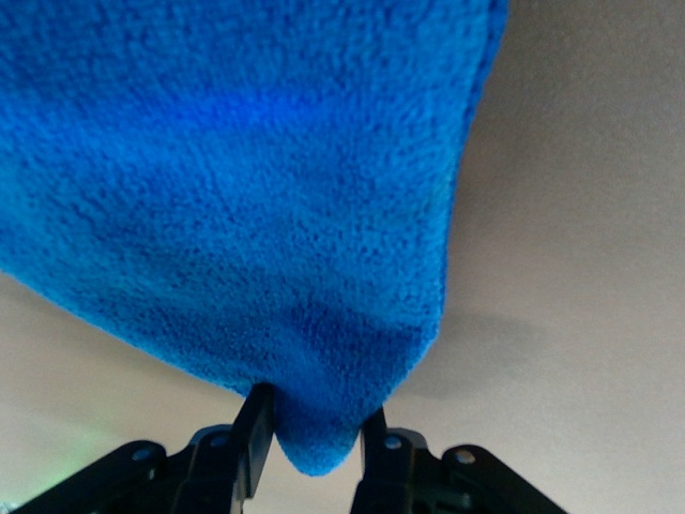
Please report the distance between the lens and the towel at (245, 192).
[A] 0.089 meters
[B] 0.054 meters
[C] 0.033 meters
A
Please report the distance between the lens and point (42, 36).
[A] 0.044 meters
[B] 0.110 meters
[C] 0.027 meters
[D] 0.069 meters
D
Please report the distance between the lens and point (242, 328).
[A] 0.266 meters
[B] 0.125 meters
B
